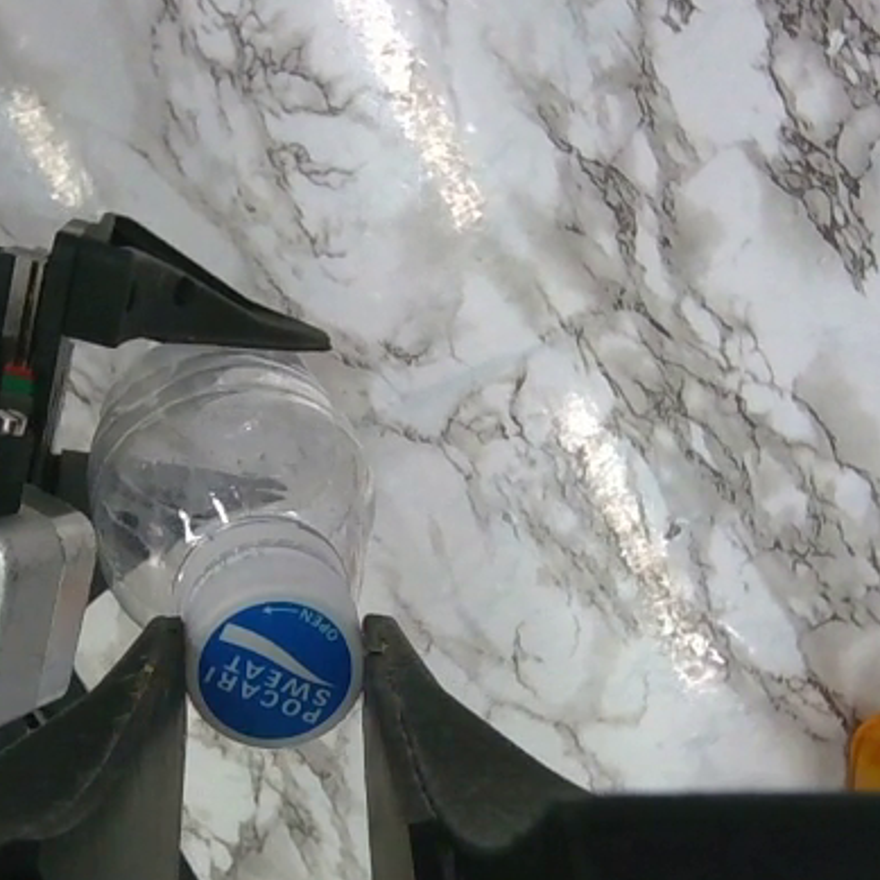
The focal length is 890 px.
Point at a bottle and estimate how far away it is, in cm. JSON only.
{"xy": [227, 467], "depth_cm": 17.3}
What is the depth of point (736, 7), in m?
0.328
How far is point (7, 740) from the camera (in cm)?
43.8
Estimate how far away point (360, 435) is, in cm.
38.2
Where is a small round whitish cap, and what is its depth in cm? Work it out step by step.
Pixel: (272, 625)
Edges: (264, 547), (282, 745)
Span in the image = sqrt((282 - 264)^2 + (745 - 547)^2) = 199 px
Actual span: about 3.1 cm
Distance = focal length * actual span / span in the image = 890 * 3.1 / 199 = 13.9 cm
